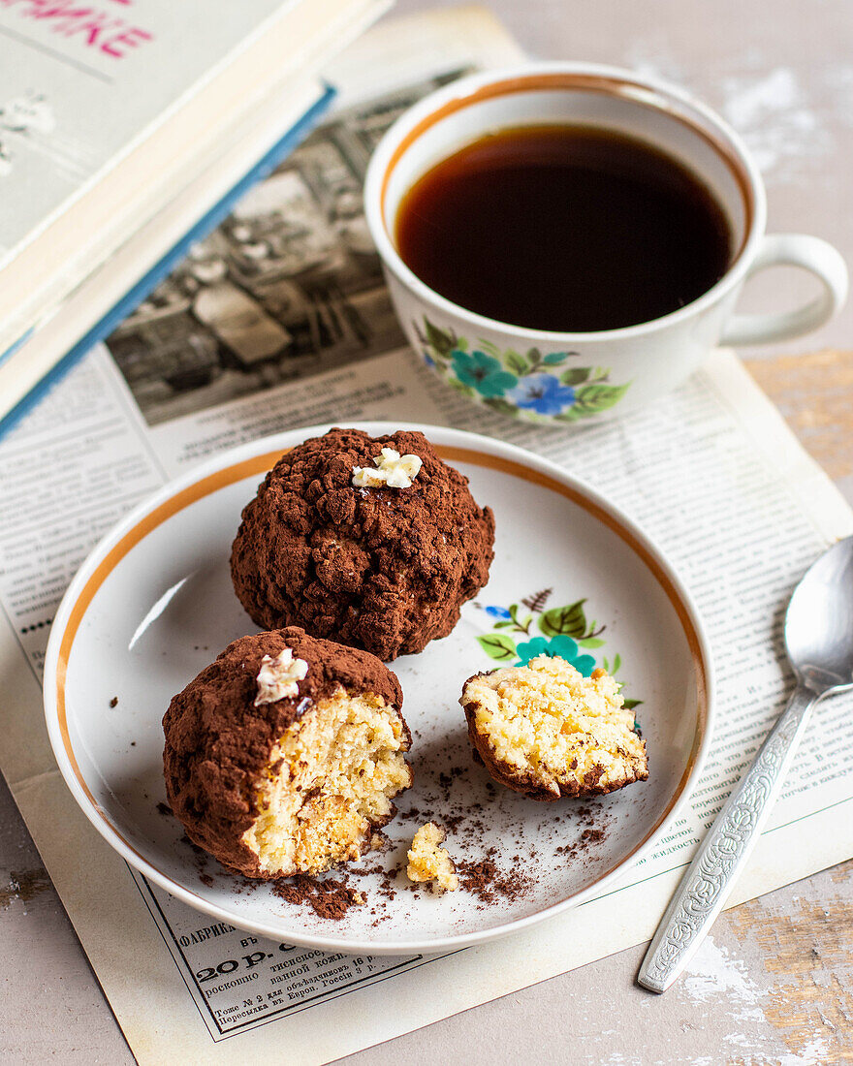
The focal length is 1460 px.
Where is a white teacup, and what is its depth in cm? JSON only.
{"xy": [604, 353], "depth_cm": 34.0}
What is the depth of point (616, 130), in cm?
38.3
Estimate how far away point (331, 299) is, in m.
0.403
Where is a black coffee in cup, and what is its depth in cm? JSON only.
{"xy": [564, 228], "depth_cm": 36.9}
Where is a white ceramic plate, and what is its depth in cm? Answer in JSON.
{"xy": [200, 610], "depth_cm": 33.2}
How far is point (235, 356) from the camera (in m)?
0.390
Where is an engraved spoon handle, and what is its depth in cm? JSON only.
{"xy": [724, 849], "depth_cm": 30.9}
